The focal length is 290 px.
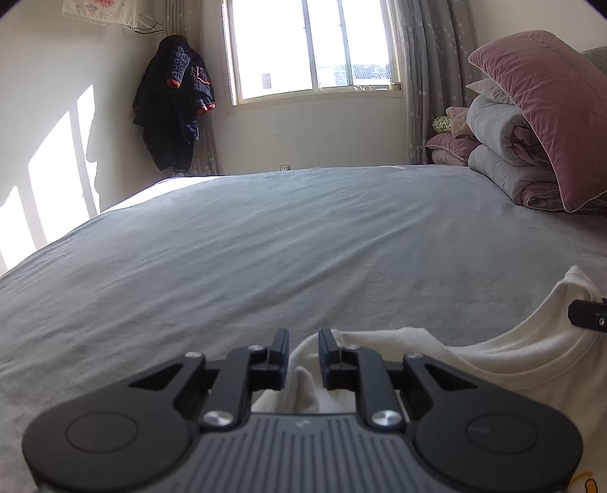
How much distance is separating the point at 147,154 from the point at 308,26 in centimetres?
173.2

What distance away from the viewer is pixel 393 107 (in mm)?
1998

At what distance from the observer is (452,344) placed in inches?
9.17

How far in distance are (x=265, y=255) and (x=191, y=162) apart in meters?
2.08

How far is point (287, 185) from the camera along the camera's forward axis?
3.237 ft

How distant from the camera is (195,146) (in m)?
2.21

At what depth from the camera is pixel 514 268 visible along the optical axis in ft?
1.11

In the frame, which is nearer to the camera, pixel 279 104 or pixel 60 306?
pixel 60 306

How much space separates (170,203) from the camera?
37.90 inches

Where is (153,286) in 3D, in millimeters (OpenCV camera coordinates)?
(-229, 58, 393)

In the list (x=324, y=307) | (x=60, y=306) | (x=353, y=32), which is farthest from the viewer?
(x=353, y=32)

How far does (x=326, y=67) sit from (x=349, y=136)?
26.31 inches

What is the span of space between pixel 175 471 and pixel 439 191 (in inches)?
33.68

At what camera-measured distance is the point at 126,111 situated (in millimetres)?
1760

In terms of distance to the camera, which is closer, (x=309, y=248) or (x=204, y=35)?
(x=309, y=248)

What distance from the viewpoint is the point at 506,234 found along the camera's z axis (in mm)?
444

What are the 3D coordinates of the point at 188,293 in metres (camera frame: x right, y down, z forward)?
(-0.156, 0.062, 0.365)

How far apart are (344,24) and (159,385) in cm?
270.1

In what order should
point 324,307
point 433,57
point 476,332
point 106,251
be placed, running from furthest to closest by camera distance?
point 433,57, point 106,251, point 324,307, point 476,332

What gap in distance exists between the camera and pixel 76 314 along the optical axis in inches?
12.97

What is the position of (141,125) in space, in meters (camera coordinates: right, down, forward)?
(-1.226, -0.949, 1.807)

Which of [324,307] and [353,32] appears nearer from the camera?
[324,307]

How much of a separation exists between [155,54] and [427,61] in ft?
7.56
